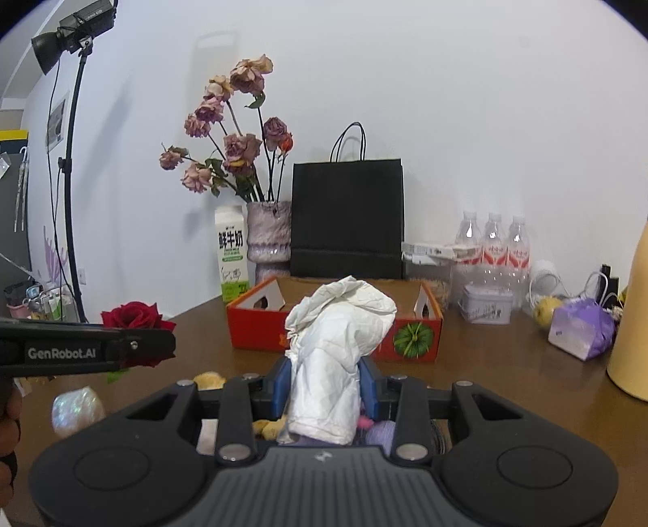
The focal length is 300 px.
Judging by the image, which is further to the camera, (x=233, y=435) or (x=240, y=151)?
(x=240, y=151)

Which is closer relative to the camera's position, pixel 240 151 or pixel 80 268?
pixel 240 151

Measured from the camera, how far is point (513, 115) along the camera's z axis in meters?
0.536

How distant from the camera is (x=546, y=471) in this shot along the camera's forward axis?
0.040 metres

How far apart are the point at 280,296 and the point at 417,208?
388 mm

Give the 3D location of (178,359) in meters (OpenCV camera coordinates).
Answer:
(-0.236, 0.109, 0.440)

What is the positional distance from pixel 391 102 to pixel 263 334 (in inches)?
24.61

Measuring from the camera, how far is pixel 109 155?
0.995 meters

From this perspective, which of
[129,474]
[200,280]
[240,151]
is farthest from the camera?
[200,280]

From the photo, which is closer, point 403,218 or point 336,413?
point 336,413

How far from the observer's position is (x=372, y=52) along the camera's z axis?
1.975ft

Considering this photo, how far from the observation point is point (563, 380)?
13.03 inches

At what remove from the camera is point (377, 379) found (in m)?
0.107

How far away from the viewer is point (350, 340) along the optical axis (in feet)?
0.465

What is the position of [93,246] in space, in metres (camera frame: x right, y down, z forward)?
(-1.157, -0.232, 1.171)

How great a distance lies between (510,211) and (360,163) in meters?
0.380

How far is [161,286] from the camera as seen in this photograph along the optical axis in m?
1.045

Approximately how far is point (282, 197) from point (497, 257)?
0.579m

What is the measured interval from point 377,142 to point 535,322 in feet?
1.826

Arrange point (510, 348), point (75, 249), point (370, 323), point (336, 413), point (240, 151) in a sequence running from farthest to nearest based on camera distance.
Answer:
point (75, 249) → point (240, 151) → point (510, 348) → point (370, 323) → point (336, 413)

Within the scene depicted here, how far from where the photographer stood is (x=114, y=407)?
298 mm

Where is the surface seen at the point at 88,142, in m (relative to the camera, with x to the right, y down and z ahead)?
(-1.204, -0.769, 1.035)

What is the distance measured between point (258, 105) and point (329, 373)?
1.814ft
